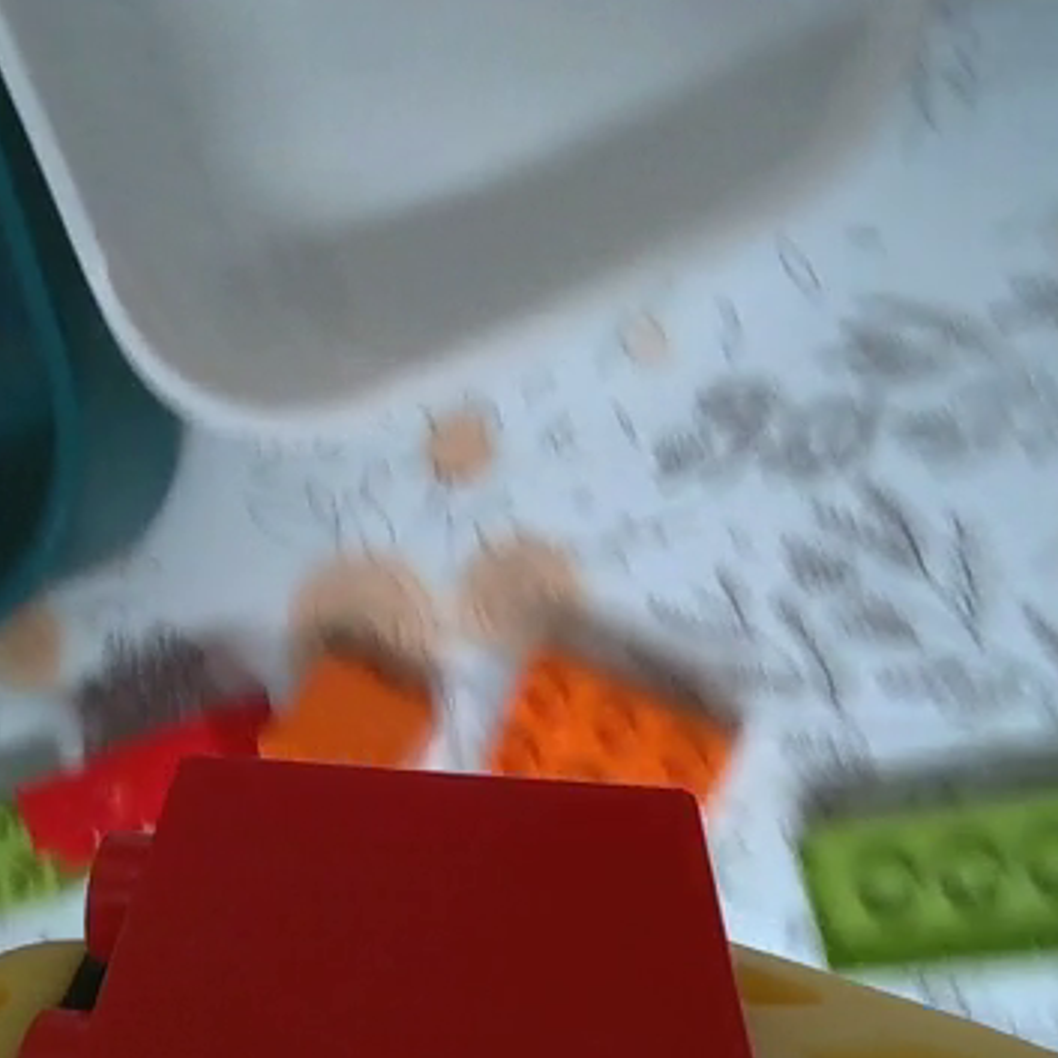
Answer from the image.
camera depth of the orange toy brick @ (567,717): 254 millimetres
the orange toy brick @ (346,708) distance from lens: 274 millimetres
